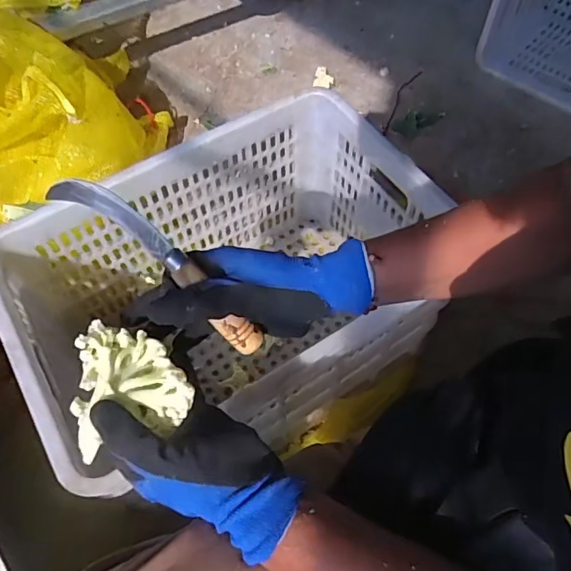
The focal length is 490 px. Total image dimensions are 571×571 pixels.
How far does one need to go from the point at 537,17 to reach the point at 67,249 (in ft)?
3.767

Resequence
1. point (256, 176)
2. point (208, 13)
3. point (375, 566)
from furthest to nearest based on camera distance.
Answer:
point (208, 13), point (256, 176), point (375, 566)

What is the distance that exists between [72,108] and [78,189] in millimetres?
573

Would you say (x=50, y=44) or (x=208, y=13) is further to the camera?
(x=208, y=13)

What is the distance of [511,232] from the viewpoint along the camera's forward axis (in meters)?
0.349

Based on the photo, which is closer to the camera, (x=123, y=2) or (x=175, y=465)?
(x=175, y=465)

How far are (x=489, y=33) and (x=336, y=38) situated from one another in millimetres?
355

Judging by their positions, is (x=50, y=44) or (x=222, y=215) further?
(x=50, y=44)

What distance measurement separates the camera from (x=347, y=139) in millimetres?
735

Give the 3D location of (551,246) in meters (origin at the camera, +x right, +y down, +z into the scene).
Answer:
(0.189, -0.027, 0.352)

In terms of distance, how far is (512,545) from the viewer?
271 mm

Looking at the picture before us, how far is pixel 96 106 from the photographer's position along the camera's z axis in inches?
34.43

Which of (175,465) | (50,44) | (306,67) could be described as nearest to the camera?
(175,465)

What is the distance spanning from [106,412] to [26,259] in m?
0.407

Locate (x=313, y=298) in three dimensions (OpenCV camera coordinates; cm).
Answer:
(2.0, 0.9, 35.7)

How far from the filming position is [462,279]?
37.1 cm

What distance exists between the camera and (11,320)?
21.40 inches

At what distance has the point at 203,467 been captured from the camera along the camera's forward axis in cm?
32.1

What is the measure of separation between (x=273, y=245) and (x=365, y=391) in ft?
1.063

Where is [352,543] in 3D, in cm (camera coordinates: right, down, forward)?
(4.0, 15.2, 29.1)

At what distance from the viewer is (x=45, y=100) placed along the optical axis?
81.2cm

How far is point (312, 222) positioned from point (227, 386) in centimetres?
54.1

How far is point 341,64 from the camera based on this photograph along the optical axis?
1.190 meters
